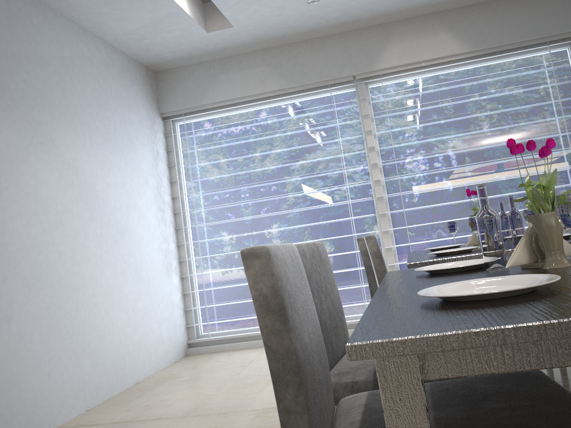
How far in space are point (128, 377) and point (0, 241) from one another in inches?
57.3

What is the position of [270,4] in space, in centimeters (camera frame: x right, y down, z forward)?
(-11, -151, 393)

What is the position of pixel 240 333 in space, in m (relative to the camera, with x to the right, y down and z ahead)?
(-0.38, 1.01, 4.87)

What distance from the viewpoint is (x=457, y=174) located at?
15.0 ft

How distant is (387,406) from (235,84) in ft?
14.5

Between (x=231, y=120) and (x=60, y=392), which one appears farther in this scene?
(x=231, y=120)

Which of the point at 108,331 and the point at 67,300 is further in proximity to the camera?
the point at 108,331

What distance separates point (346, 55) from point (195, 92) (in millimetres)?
1364

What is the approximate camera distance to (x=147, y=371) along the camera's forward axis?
164 inches

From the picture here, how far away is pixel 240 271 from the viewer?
195 inches

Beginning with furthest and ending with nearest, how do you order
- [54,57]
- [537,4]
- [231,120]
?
1. [231,120]
2. [537,4]
3. [54,57]

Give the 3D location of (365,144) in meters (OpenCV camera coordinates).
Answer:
(0.68, -0.59, 4.71)

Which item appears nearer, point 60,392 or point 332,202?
point 60,392

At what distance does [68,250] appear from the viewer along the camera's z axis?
11.2 ft

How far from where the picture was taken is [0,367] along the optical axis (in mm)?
2764

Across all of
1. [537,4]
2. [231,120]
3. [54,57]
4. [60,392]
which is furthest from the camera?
[231,120]

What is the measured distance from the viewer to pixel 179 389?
358 cm

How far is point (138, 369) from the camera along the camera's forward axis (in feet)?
13.3

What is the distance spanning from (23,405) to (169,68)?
3080 millimetres

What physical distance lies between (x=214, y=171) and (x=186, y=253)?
76cm

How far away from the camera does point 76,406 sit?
3.30m

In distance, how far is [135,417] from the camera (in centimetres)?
306

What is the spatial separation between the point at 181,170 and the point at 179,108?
564mm
